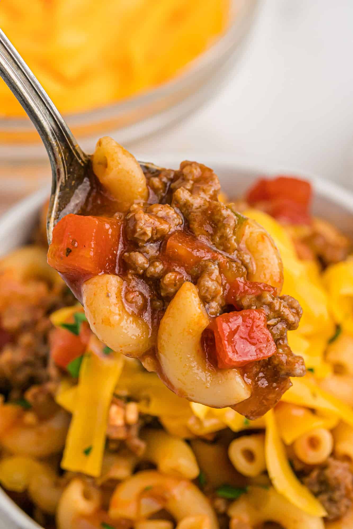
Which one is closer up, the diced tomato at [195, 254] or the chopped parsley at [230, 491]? diced tomato
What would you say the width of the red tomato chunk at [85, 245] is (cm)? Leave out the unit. 1.5
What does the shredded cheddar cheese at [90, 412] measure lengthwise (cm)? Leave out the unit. 3.1
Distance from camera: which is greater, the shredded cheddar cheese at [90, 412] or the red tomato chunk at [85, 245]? shredded cheddar cheese
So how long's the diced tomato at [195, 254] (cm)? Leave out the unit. 1.7
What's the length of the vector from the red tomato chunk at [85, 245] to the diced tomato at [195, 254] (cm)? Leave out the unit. 2.5
